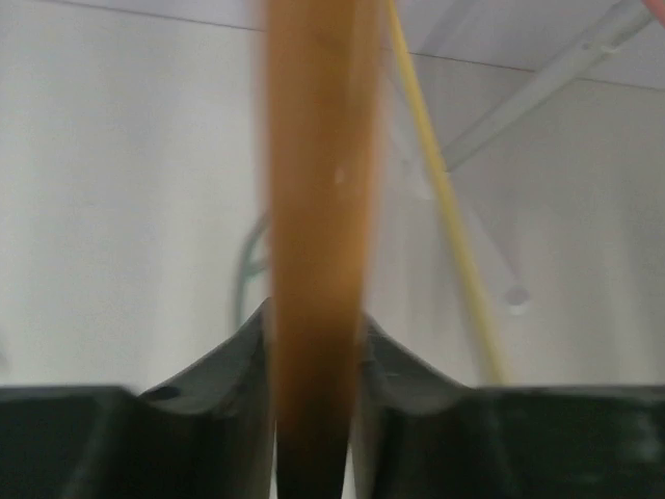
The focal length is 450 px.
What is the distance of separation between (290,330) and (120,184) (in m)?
0.399

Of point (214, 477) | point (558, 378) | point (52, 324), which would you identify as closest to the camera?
point (214, 477)

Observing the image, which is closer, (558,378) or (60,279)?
(60,279)

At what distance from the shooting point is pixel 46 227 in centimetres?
42.1

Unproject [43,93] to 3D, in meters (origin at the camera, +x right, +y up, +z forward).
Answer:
(-0.296, 0.159, 0.441)

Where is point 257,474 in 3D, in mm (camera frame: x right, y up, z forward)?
(-15, -45, 89)

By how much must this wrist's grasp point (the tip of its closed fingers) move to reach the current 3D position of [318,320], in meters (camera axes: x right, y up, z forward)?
(0.004, 0.000, -0.036)

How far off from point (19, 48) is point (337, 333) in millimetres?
513

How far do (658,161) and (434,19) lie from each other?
377 mm

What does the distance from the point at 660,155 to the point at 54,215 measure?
0.755 meters

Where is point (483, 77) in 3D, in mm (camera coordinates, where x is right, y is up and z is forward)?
(192, 220, 576)

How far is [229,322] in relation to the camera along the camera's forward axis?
447 mm

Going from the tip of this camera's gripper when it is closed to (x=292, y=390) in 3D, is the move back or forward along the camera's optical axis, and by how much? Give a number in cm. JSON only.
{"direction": "back", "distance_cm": 3.3}

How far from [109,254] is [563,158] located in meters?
0.553

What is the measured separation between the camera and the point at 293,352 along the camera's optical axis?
11.5 centimetres

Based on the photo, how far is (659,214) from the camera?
0.606 meters

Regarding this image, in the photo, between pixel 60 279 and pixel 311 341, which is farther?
pixel 60 279

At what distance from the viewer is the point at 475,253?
1.699 ft

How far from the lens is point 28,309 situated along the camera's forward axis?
0.405 m

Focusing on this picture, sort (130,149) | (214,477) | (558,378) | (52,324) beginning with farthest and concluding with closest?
(558,378), (130,149), (52,324), (214,477)

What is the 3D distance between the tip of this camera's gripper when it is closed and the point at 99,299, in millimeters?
351

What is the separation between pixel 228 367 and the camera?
0.281 ft

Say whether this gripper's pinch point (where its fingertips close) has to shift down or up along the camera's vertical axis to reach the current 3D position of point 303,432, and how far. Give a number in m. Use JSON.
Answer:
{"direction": "down", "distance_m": 0.031}

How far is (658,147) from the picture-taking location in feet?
2.059

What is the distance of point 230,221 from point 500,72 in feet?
1.312

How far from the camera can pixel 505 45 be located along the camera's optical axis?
0.550 metres

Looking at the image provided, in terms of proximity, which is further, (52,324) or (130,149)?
(130,149)
